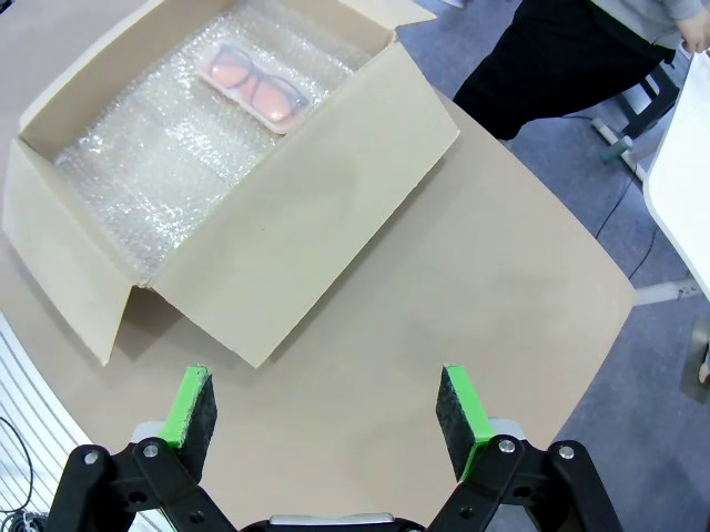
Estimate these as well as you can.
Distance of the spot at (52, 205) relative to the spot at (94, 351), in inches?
Roughly 6.0 inches in a straight line.
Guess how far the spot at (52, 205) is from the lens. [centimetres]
Looks like 29.6 centimetres.
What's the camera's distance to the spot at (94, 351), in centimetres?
Looks like 34.4 centimetres.
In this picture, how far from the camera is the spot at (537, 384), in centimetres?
Approximately 42.6 centimetres.
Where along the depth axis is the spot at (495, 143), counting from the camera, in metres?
Somewhere near 0.474 metres.
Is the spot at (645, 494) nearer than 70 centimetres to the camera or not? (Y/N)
N
